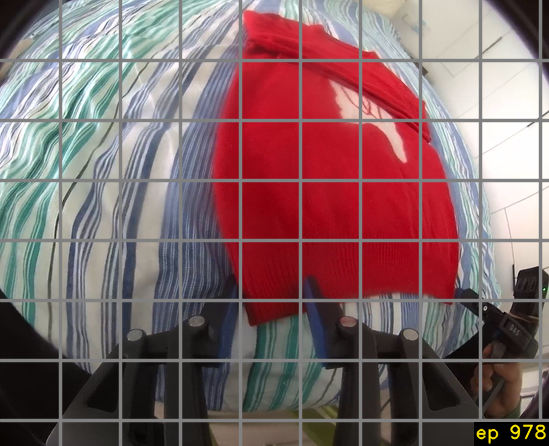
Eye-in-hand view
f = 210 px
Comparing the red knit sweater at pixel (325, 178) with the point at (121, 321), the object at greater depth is the red knit sweater at pixel (325, 178).
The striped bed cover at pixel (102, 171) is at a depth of 0.105 meters.
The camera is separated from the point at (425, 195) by 0.223 meters.
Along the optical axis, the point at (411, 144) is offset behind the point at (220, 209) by 0.129 meters.
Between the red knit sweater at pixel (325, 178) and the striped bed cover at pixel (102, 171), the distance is 0.168 meters.
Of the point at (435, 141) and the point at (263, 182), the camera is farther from the point at (435, 141).
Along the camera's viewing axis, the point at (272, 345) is 0.117 meters out.
